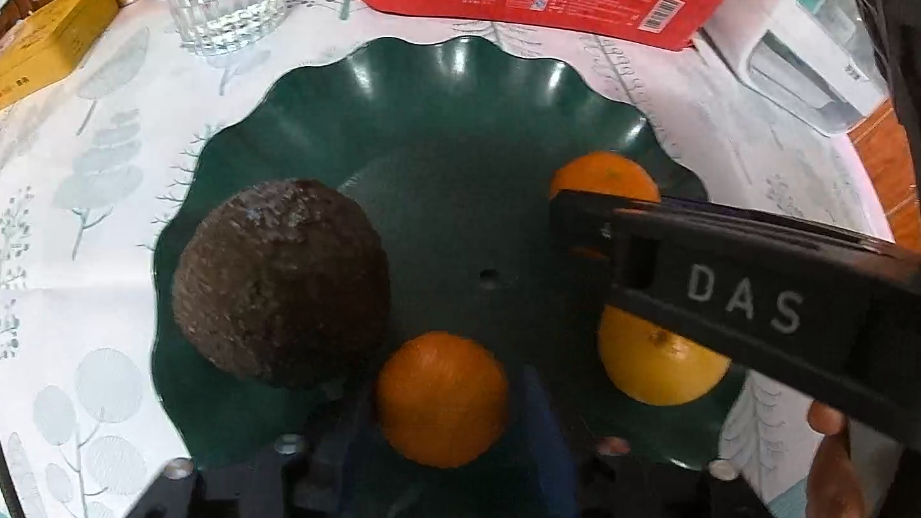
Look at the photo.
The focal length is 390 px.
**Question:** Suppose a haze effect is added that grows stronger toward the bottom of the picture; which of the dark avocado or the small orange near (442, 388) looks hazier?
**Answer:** the small orange

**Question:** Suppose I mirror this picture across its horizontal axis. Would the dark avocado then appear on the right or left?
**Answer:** left

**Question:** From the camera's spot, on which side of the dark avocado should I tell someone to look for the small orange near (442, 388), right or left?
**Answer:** right

